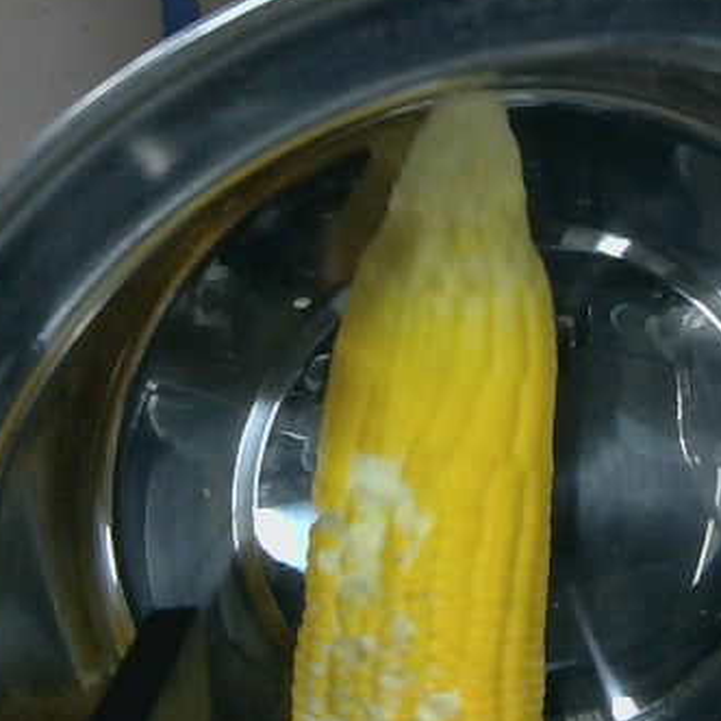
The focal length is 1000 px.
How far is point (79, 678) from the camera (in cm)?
19.6
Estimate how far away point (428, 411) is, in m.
0.187
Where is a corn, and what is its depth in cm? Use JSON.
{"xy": [422, 637], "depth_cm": 19.1}
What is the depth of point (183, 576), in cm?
23.1
